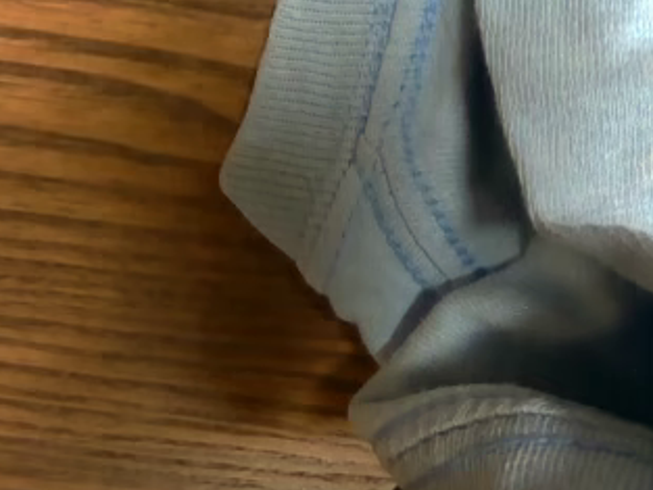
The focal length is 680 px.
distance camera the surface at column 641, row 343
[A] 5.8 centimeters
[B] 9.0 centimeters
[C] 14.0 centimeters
[B] 9.0 centimeters
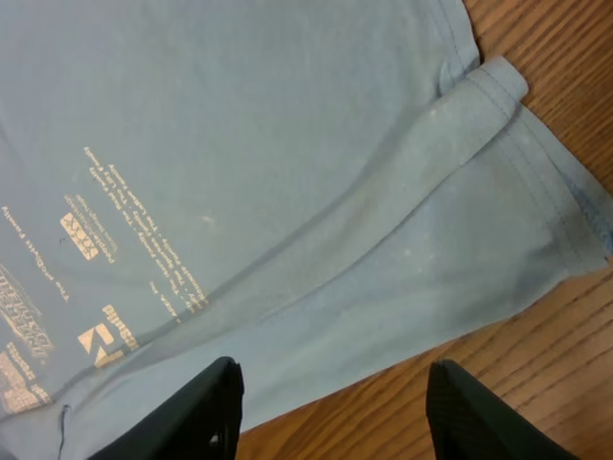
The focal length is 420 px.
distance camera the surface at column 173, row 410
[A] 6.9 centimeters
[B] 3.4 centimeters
[A] 6.9 centimeters
